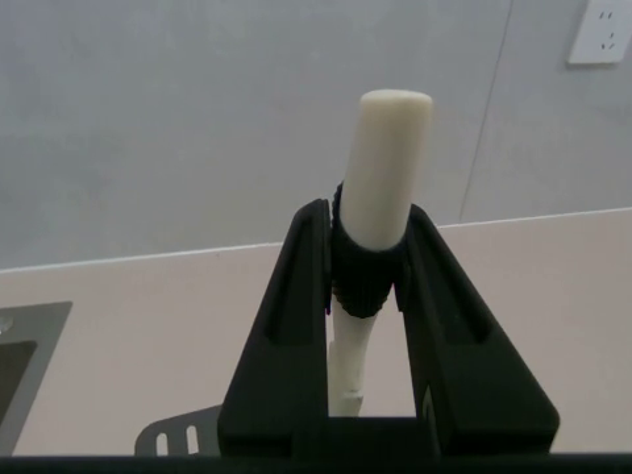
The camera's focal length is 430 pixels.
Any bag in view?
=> No.
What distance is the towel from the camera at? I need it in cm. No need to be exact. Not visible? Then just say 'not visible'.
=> not visible
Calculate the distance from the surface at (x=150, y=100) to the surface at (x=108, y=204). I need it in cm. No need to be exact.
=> 15
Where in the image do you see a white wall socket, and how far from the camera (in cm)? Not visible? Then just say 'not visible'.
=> (x=605, y=28), 49 cm
